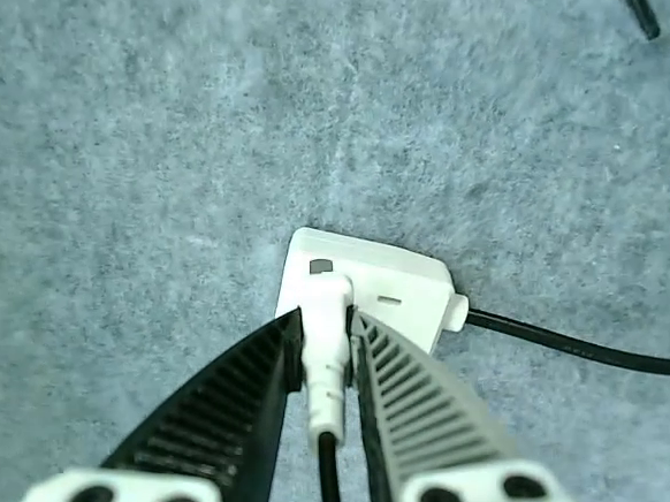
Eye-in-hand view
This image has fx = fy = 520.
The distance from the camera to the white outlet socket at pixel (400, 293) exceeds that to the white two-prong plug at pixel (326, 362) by 0.9 inches.
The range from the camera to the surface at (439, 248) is 6.3 inches.
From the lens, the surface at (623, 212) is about 6.0 inches away.
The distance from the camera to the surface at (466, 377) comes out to 7.0 inches.
